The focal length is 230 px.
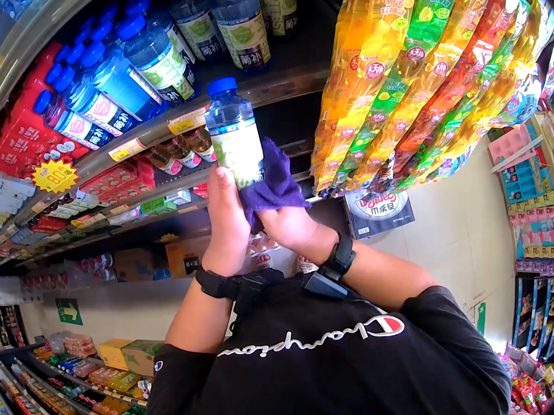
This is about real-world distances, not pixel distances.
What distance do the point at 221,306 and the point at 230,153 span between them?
0.224 m

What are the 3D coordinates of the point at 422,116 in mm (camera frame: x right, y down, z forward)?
(235, -143, 286)

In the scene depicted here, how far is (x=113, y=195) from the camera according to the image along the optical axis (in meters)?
0.587

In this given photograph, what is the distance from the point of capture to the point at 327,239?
1.027 feet

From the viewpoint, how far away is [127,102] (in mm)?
294

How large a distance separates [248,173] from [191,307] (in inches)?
8.38

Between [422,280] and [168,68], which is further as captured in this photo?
[422,280]

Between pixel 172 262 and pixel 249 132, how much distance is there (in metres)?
1.048

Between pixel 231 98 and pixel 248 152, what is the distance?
0.078 metres

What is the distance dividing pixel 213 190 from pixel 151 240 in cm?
118.2

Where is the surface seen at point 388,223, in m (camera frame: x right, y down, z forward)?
(0.598, 0.089, 1.108)

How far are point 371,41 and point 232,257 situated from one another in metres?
0.297

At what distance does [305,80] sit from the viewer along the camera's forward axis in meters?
0.357

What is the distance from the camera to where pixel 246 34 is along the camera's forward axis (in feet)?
0.780

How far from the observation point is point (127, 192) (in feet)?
1.966

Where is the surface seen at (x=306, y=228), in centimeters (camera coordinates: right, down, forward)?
(4.1, 3.0, 31.7)

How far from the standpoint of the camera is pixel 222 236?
0.962 ft

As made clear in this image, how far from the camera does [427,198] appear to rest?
41.34 inches

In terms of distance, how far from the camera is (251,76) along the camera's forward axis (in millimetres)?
335
